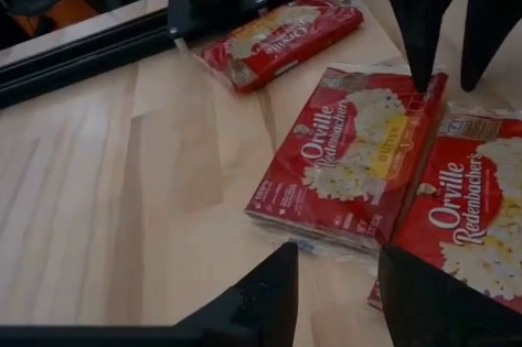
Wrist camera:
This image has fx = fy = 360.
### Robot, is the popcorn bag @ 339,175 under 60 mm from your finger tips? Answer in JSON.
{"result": false}

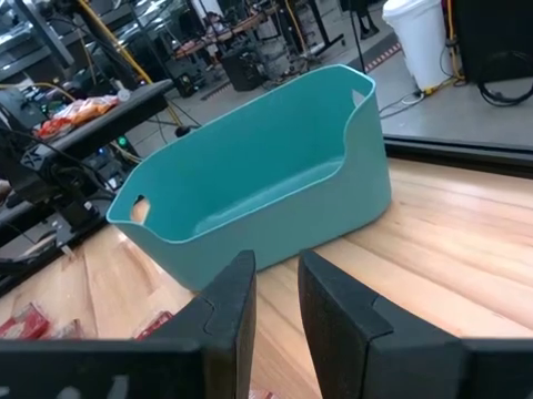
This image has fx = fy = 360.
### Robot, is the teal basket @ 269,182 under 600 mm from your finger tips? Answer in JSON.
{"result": true}

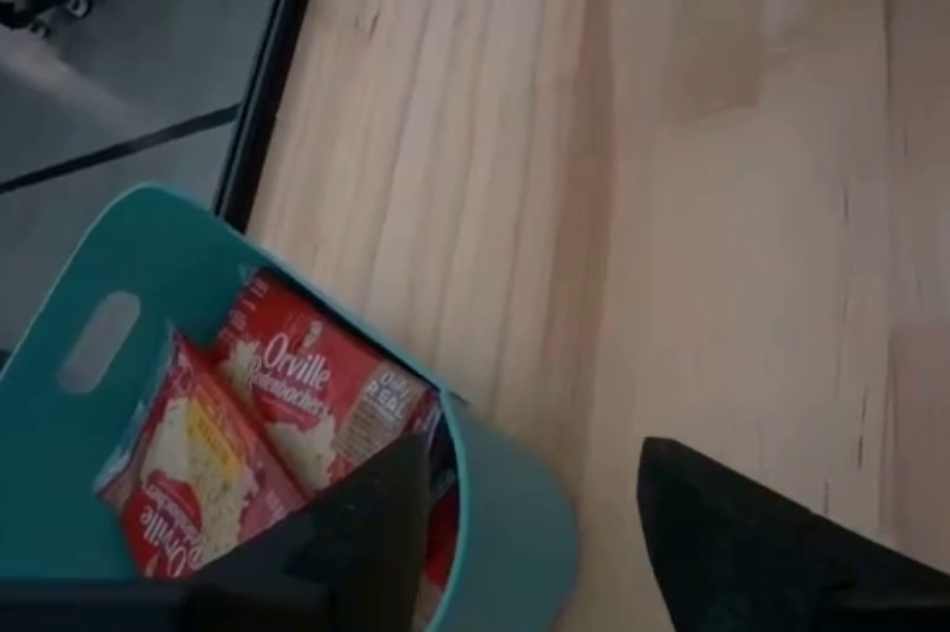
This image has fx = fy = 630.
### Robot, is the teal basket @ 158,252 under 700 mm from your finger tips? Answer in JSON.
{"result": true}

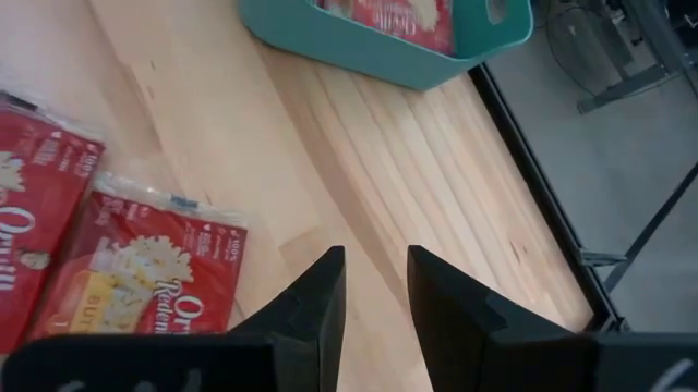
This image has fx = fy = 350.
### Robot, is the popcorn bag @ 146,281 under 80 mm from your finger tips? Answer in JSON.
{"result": false}

